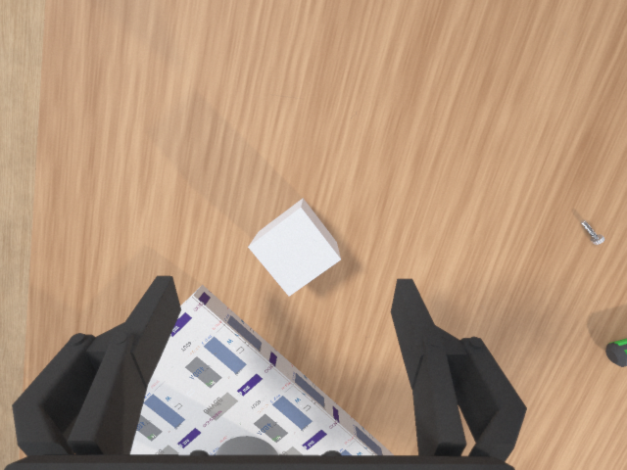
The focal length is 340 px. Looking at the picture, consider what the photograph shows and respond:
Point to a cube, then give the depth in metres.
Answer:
[295, 248], 0.195 metres

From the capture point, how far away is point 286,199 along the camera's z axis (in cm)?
22.6

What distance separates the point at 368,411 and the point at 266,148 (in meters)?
0.21

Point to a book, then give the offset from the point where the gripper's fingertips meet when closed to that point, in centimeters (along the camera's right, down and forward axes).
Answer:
[237, 393], offset (-4.0, 8.2, 7.7)

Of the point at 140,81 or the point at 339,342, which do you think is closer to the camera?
the point at 140,81

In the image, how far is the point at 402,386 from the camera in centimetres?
26.0

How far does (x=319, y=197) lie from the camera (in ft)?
0.74

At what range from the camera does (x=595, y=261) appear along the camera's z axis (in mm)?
236

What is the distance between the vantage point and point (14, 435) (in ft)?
4.11

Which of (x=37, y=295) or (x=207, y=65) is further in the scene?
(x=37, y=295)

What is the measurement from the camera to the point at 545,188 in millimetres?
224

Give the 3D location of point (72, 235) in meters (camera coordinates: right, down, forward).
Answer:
(-0.163, 0.000, 0.232)

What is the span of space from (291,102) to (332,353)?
17.7cm

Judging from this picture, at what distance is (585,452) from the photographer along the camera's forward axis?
274mm

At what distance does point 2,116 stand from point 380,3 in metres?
1.24

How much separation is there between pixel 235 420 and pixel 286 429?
0.121ft

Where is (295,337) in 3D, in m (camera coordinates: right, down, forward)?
(-0.013, 0.075, 0.250)

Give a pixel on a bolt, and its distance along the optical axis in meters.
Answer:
(595, 237), 0.227 meters

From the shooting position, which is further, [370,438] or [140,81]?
[370,438]

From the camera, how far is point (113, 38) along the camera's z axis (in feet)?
0.67
